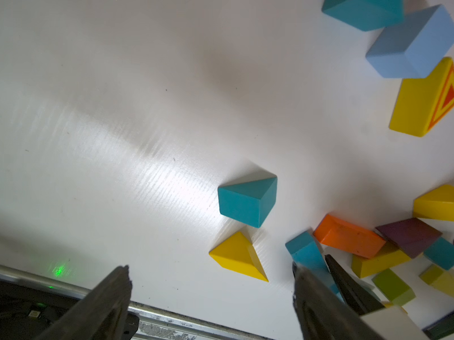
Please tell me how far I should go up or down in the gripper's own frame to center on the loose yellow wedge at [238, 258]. down by 2.4 inches
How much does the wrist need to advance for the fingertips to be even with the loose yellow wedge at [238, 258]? 2.4 inches
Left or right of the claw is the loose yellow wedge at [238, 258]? right
